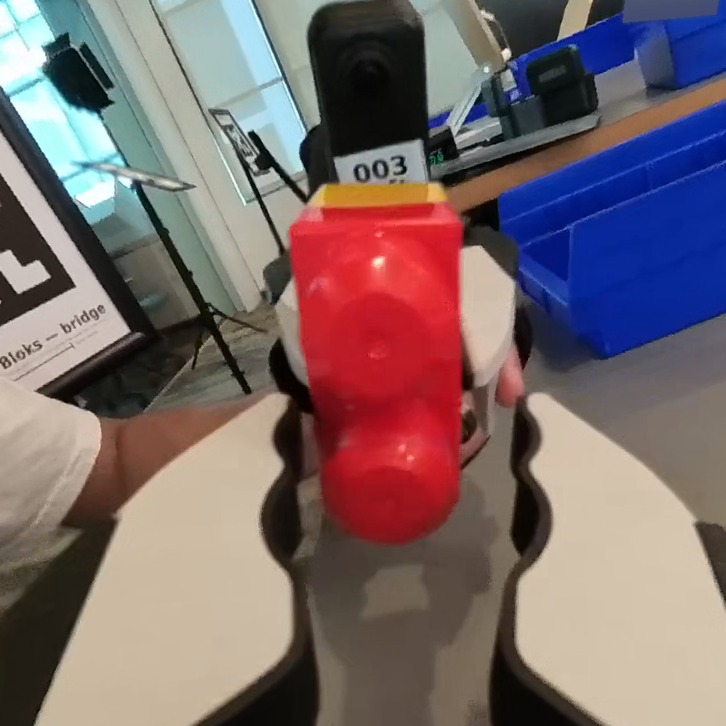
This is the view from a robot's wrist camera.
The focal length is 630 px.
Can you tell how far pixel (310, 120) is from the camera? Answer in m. About 5.159 meters.
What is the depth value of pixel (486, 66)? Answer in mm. Maybe 1255 millimeters.
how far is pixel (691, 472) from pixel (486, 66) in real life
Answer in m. Close to 1.133 meters.
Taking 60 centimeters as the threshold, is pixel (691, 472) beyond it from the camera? No.
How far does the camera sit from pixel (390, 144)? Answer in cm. Maybe 28.4 centimeters.
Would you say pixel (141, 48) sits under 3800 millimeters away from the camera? No.
